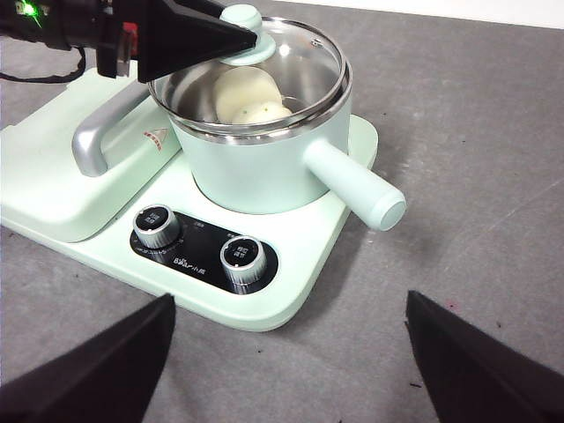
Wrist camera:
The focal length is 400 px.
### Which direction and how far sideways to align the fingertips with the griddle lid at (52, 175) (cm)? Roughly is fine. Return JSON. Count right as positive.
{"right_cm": -21}

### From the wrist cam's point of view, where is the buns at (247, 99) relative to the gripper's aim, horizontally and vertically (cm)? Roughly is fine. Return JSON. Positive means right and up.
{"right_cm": -4, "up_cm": 4}

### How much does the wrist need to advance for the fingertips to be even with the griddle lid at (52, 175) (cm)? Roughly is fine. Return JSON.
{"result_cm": 24}

